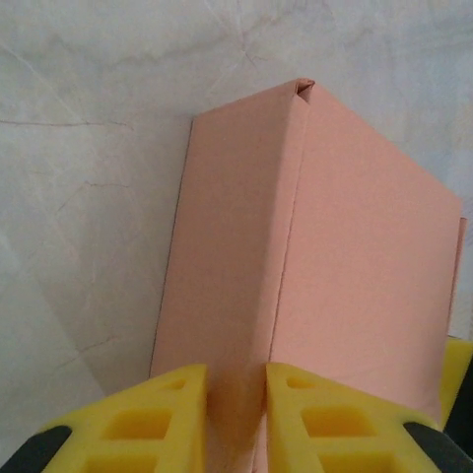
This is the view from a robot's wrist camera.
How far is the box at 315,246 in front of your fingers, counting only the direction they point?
2.2 centimeters
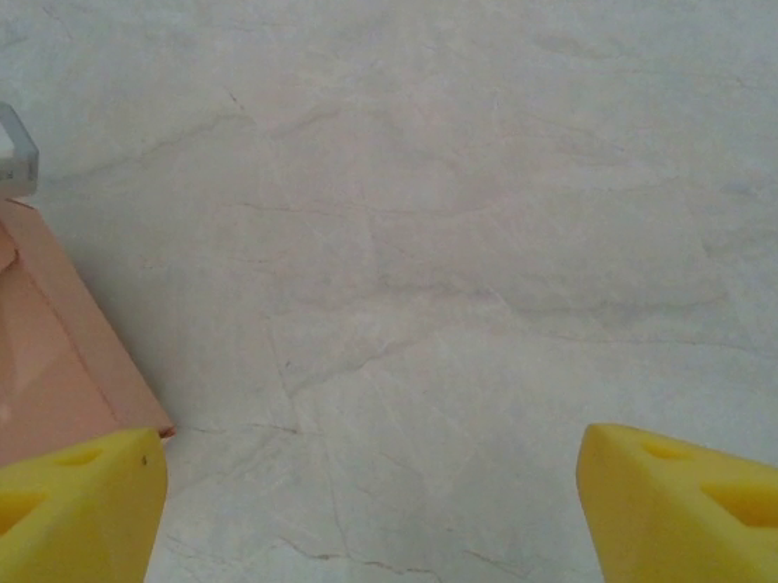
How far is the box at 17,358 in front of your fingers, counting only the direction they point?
16.3 centimeters
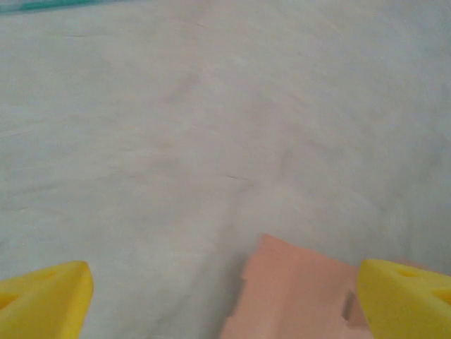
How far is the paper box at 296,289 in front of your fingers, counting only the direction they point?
9.3 centimeters
